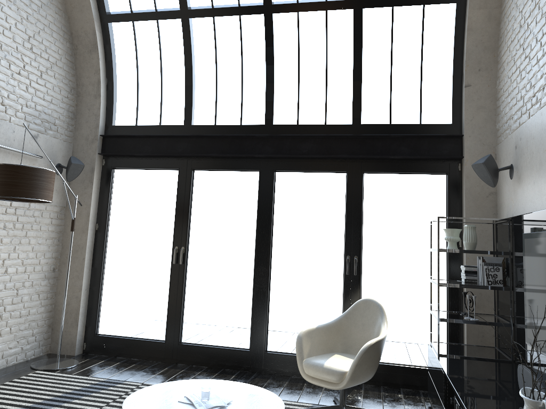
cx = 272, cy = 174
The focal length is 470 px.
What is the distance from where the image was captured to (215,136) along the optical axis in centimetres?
558

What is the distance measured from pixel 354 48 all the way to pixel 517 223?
101 inches

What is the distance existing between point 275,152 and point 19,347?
11.5 ft

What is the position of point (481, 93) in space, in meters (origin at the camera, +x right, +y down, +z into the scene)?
(2.19, -0.84, 4.95)

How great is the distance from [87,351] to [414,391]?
3.73 m

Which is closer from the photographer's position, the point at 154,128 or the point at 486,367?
the point at 486,367

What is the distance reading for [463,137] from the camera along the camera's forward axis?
4.98 meters

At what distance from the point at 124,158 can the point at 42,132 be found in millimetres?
971

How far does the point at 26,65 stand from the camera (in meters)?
5.11

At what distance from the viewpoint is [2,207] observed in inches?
189

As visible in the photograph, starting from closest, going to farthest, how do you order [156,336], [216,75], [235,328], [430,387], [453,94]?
[430,387]
[453,94]
[216,75]
[156,336]
[235,328]

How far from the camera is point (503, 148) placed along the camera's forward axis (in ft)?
15.1

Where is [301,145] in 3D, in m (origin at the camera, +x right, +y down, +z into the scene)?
(0.33, -0.33, 5.39)

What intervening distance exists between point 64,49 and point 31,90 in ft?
2.64

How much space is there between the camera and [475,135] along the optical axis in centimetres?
492

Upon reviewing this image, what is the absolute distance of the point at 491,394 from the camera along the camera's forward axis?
9.48 ft

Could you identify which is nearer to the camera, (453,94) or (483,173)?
(483,173)

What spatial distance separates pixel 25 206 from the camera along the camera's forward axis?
5.12 meters

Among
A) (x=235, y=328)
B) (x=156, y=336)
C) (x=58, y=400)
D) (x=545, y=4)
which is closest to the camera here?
(x=545, y=4)

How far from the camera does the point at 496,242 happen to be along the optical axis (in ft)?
14.5

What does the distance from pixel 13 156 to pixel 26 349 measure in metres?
2.12

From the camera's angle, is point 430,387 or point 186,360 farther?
point 186,360

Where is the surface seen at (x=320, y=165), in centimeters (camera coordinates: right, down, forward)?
(53, -9, 535)
